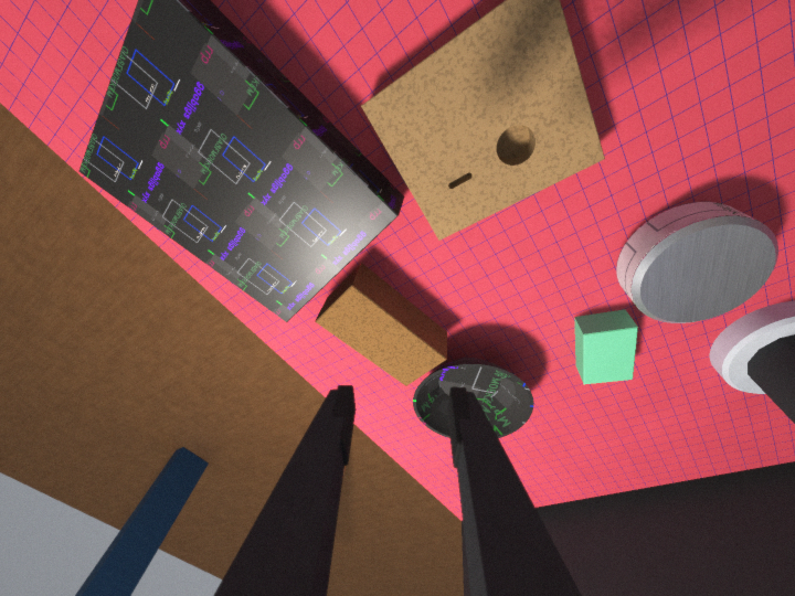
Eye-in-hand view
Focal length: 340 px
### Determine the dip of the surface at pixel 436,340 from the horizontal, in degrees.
90

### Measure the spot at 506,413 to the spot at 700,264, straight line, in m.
0.205

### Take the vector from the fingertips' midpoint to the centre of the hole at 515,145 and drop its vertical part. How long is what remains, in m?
0.082

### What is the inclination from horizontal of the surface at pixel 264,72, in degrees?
90

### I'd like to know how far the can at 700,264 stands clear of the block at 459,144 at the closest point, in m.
0.068

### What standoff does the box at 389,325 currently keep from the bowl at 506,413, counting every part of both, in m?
0.003

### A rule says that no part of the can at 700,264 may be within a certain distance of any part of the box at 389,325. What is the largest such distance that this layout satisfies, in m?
0.147

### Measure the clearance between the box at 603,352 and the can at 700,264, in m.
0.014

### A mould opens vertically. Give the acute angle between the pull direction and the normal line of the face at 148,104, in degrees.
0

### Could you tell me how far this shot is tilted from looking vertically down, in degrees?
35

